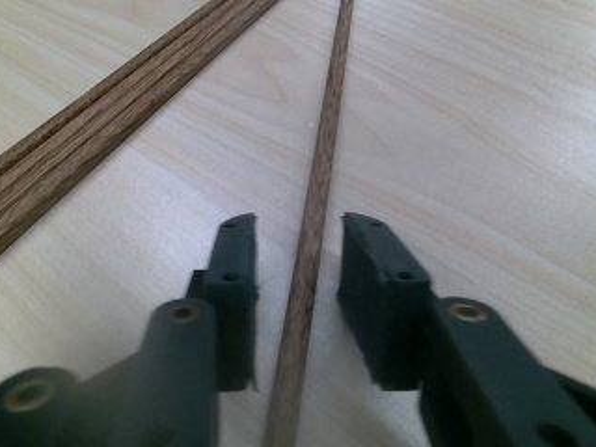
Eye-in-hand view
The distance between the lens and the surface at [23, 216] is 11.1 centimeters.
Comparing the single chopstick seen at [315, 215] with the surface at [25, 82], the object at greater depth is the surface at [25, 82].
The surface at [293, 293] sits 10.8 centimeters from the camera.
